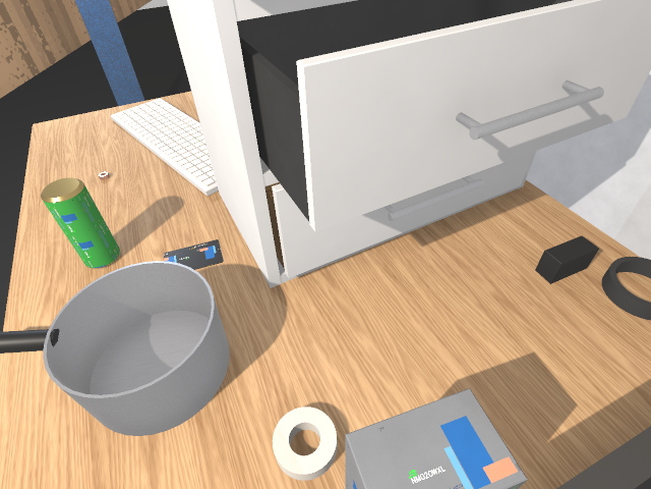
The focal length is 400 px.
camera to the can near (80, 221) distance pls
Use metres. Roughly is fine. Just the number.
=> 0.54
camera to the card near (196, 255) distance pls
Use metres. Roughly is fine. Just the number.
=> 0.62
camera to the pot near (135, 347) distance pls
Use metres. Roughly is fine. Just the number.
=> 0.50
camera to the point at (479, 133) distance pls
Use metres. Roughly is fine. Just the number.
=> 0.34
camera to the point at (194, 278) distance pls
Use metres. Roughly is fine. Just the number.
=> 0.47
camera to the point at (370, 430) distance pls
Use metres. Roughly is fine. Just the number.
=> 0.26
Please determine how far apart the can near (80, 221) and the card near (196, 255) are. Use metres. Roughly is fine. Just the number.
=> 0.16
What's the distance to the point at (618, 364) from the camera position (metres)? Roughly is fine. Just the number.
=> 0.47
